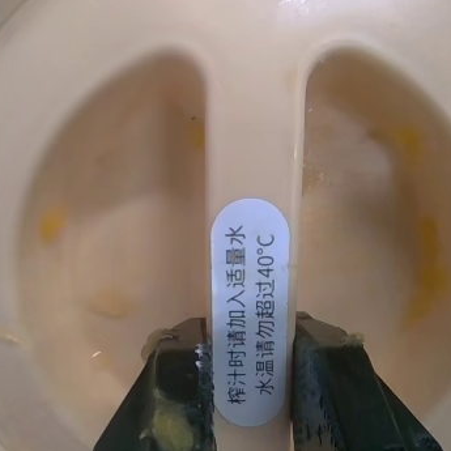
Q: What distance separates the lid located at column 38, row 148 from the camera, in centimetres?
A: 9.2 cm
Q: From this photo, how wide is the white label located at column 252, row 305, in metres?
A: 0.013 m
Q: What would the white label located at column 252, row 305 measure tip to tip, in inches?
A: 1.6 in
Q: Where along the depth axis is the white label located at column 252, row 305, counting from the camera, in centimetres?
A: 8.7 cm
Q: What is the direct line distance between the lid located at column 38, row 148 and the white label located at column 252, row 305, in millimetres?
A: 47 mm
